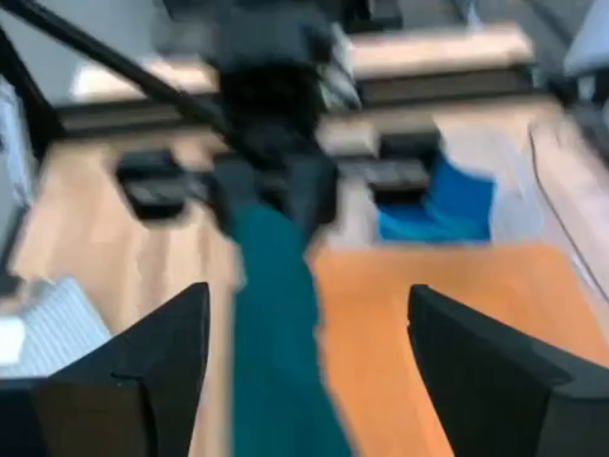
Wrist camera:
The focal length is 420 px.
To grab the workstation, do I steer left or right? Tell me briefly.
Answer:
Going by the photo, right.
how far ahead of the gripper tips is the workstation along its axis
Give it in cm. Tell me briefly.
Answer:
Roughly 24.6 cm ahead of the tips.
